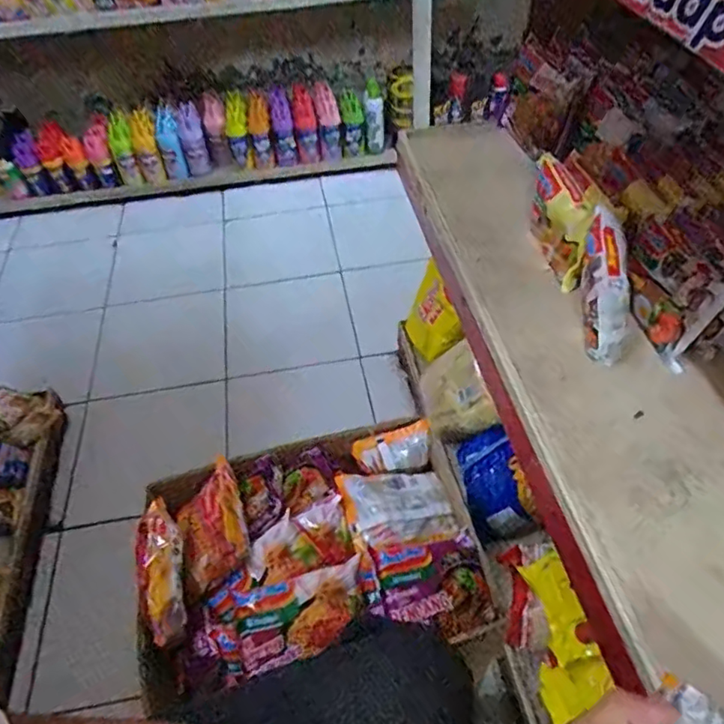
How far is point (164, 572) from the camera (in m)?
0.55
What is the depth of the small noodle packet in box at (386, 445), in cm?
71.8
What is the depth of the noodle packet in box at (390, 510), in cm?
66.4
